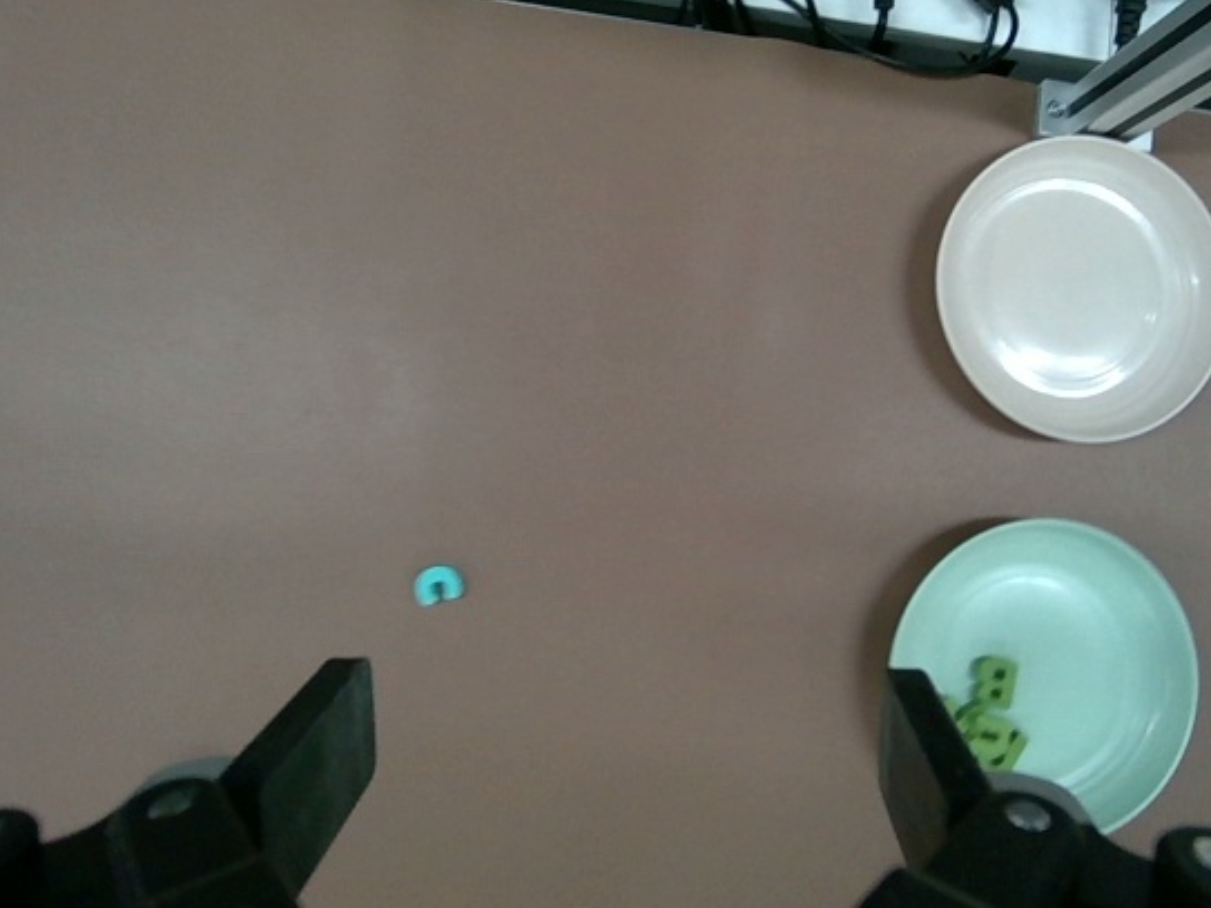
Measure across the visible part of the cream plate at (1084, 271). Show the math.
Actual size ≈ 19.6 cm
Opposite edges: (1083, 137), (1083, 440)
Apparent size = 440 − 137 = 303 px
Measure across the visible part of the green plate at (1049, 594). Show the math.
Actual size ≈ 18.7 cm
Opposite edges: (951, 554), (1183, 750)
Apparent size = √((1183 − 951)² + (750 − 554)²) = 304 px
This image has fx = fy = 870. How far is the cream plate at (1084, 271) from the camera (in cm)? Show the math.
Distance = focal length × actual size ÷ apparent size = 870 × 19.6 ÷ 303 = 56.3 cm
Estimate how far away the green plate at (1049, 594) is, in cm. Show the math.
Distance = focal length × actual size ÷ apparent size = 870 × 18.7 ÷ 304 = 53.5 cm
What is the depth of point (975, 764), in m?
0.119
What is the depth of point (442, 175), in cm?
54.3
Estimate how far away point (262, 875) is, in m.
0.090
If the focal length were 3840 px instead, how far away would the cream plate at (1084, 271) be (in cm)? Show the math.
Distance = focal length × actual size ÷ apparent size = 3840 × 19.6 ÷ 303 = 248.4 cm
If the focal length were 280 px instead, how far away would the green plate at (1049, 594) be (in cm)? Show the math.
Distance = focal length × actual size ÷ apparent size = 280 × 18.7 ÷ 304 = 17.2 cm
